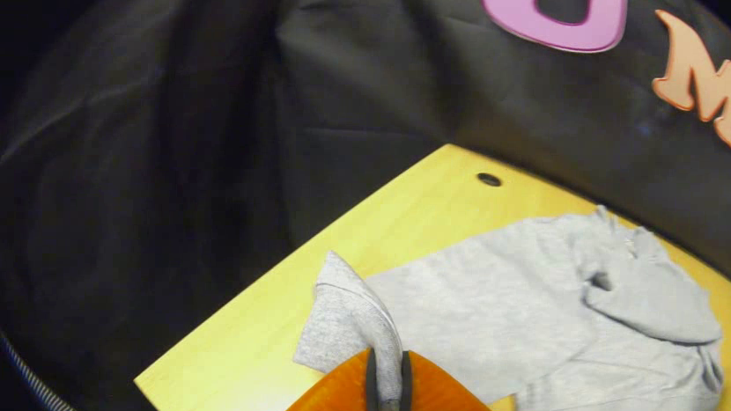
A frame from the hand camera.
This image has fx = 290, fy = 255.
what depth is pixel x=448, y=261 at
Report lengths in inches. approx. 11.7in
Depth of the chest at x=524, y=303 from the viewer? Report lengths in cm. approx. 24.1cm
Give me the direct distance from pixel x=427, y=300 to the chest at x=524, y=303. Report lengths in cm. approx. 10.6cm
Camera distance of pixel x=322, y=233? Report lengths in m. approx. 0.337m
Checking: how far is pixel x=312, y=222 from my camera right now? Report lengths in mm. approx. 784mm
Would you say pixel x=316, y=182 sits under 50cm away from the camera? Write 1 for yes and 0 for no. 0
